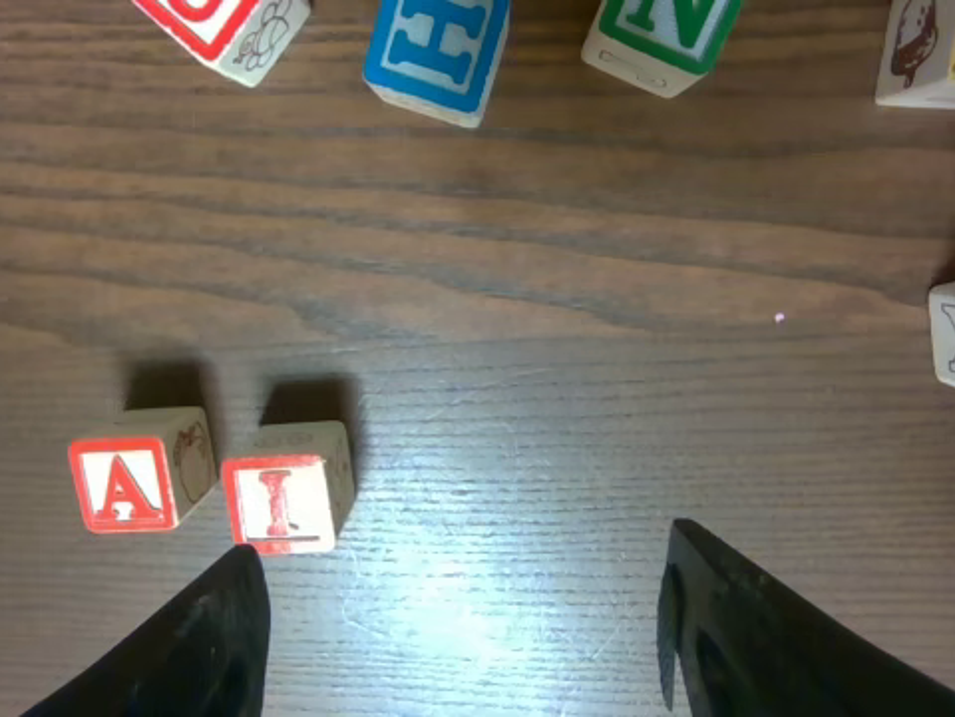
Q1. Going to the cube at <287, 480> and then back again, does the gripper move rightward first, in the camera's view?
A1. No.

Q2. Which way should I slide the crop box to centre the cube at <287, 480>, left or right?
A2. Left.

